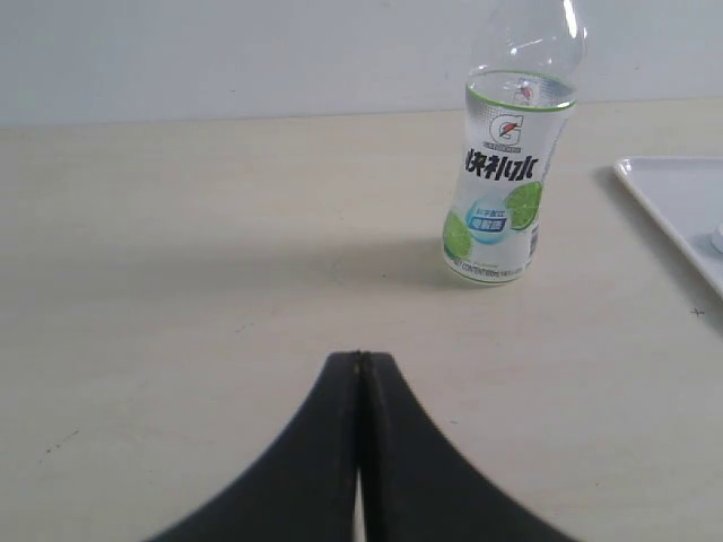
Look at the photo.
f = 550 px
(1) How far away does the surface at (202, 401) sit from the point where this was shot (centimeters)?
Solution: 32.1
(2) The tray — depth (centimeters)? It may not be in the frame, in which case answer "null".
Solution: 51.5
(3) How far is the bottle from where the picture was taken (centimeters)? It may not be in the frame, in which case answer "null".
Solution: 36.9
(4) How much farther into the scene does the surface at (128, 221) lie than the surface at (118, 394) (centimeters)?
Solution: 14.3
